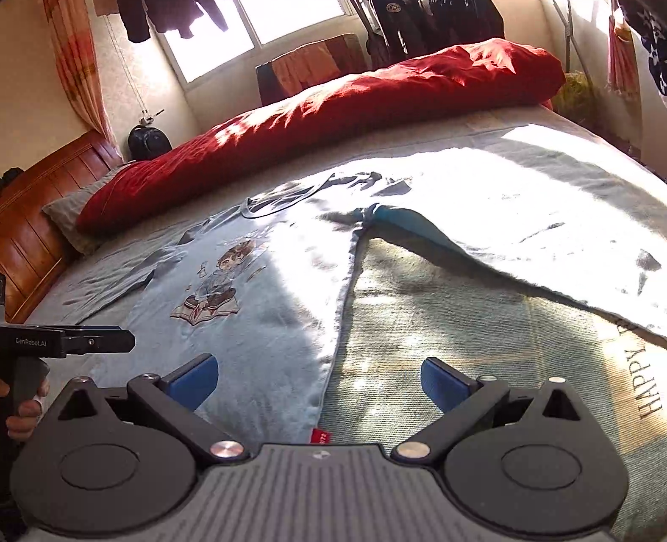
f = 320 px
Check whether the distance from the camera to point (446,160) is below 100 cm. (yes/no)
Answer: yes
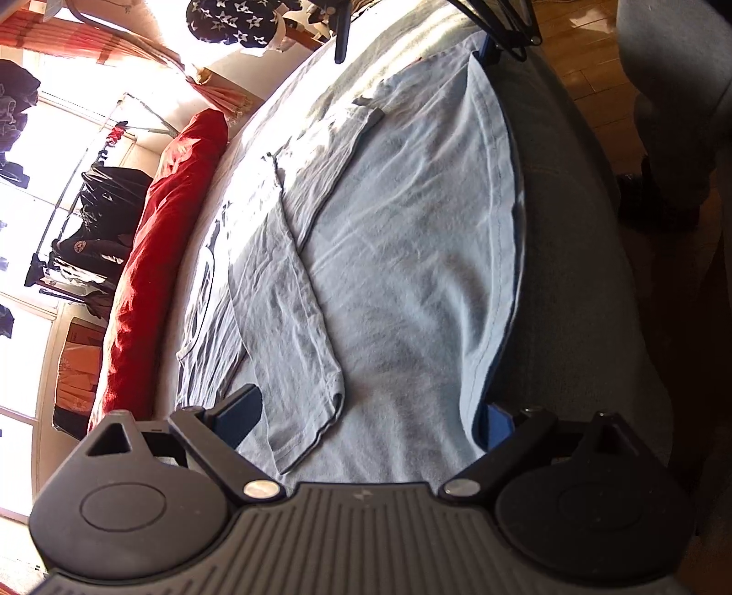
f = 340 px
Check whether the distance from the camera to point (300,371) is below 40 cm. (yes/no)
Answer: yes
